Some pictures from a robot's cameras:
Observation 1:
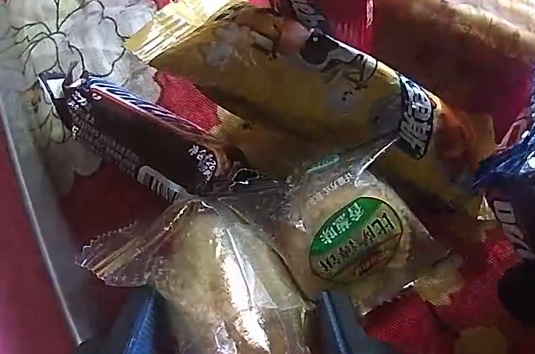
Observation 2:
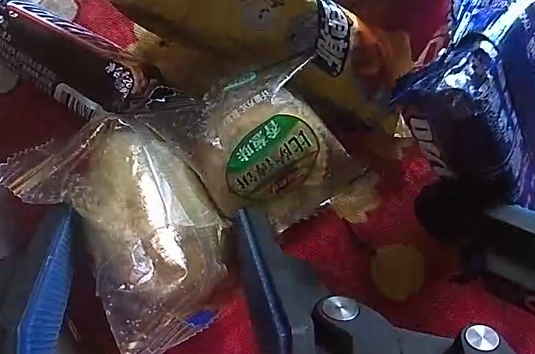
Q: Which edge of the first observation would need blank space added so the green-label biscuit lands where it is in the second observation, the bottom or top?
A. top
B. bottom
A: B. bottom
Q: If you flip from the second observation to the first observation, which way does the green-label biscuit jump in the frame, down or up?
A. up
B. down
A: B. down
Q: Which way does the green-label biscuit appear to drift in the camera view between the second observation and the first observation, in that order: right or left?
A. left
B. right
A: B. right
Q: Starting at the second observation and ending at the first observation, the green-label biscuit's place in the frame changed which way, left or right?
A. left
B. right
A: B. right
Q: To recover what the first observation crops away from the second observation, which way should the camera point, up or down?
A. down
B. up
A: A. down
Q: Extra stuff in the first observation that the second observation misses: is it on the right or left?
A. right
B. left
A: B. left
